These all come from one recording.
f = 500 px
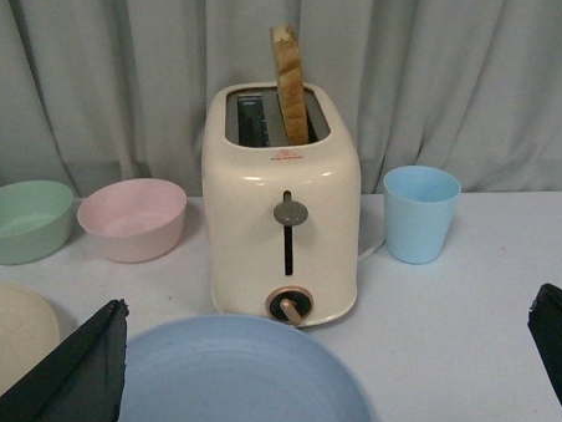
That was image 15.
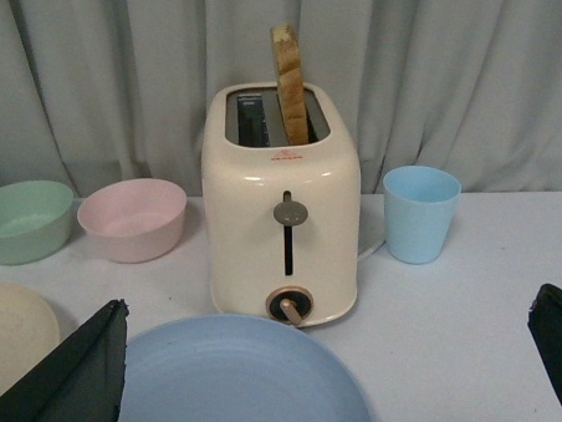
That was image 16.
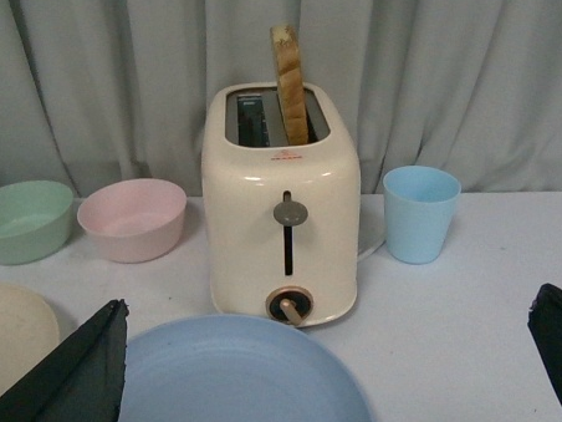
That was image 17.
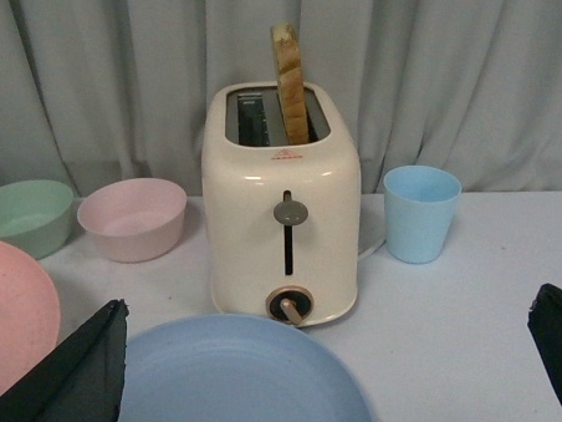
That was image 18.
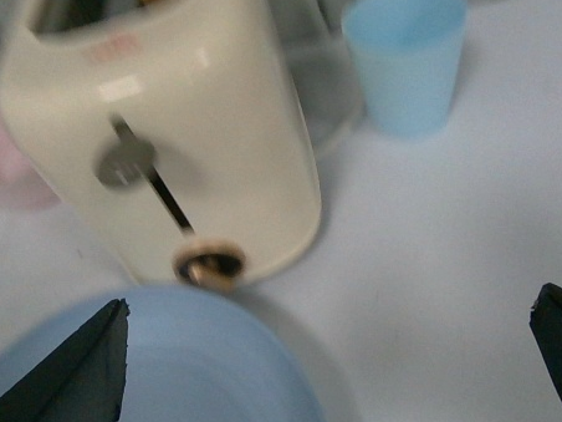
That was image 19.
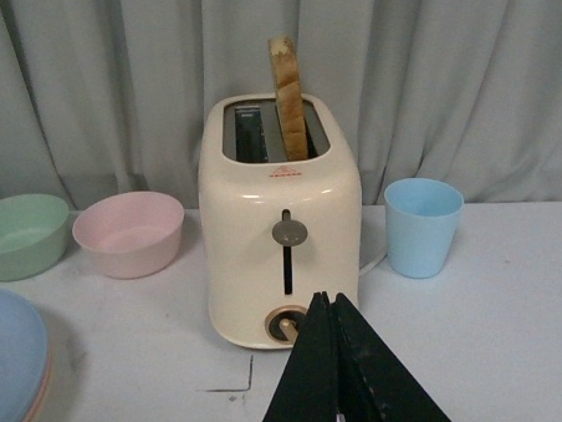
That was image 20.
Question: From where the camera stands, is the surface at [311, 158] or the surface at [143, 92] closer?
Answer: surface at [311, 158]

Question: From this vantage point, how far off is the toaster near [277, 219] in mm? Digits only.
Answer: 352

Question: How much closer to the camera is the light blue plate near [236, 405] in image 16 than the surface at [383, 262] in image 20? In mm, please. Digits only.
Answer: 161

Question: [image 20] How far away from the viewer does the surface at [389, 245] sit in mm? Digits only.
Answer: 516

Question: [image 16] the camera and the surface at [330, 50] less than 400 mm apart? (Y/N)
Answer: N

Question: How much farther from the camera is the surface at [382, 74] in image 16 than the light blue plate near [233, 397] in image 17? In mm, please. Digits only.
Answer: 153

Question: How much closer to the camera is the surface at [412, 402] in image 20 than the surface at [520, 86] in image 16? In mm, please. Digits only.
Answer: 473

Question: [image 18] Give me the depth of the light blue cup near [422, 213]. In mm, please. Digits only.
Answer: 480

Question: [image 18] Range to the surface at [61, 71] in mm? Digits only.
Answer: 523

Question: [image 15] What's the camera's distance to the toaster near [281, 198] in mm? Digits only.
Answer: 362

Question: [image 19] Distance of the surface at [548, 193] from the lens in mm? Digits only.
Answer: 302

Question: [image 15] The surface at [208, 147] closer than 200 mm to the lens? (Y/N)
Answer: N

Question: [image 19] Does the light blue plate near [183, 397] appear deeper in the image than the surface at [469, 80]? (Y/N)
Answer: N

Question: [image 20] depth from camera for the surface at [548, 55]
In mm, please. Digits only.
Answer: 508

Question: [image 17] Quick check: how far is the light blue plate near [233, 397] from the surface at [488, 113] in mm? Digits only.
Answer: 411

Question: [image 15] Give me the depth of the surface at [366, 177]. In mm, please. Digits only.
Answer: 615

